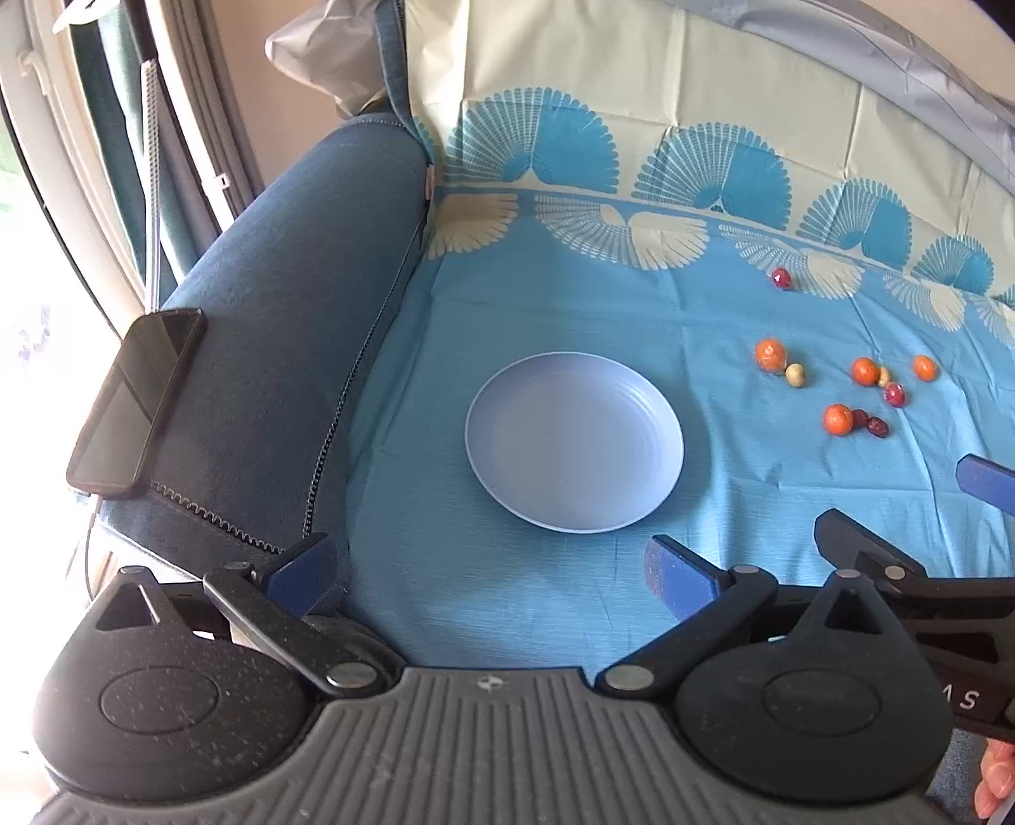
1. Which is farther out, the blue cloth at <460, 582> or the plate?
the plate
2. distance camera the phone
approximately 9.5 inches
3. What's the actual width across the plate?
approximately 7.8 inches
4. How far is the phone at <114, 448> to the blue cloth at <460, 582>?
approximately 11.0 inches
